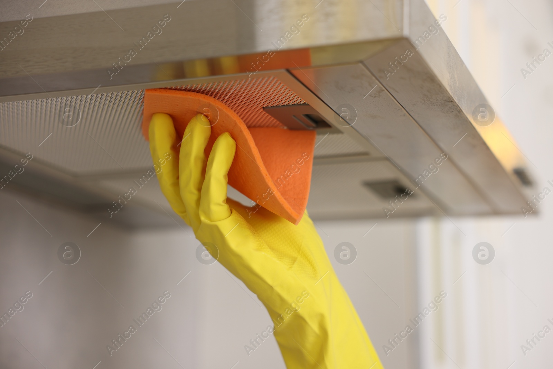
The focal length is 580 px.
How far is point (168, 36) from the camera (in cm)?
32.7
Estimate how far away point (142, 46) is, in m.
0.331
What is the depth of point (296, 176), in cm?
43.3
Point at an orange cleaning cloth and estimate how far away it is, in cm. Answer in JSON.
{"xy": [255, 155], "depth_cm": 39.5}
